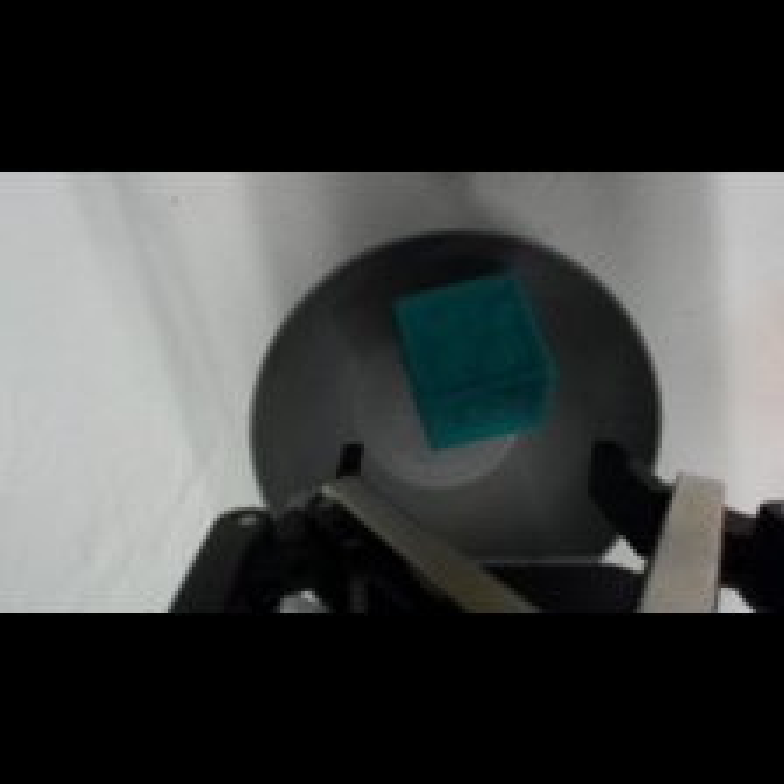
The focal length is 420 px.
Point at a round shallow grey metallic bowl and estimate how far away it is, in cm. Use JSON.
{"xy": [334, 376], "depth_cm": 22.2}
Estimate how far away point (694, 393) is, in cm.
23.7
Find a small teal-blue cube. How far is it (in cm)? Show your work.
Position in the image: (477, 362)
Endpoints: (412, 377), (544, 344)
Size in pixels = sqrt((544 - 412)^2 + (377 - 344)^2) = 136 px
Physical size: about 5.4 cm
Depth = focal length * physical size / size in pixels = 420 * 5.4 / 136 = 16.7 cm
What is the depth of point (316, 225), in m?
0.221
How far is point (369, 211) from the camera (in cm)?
22.0
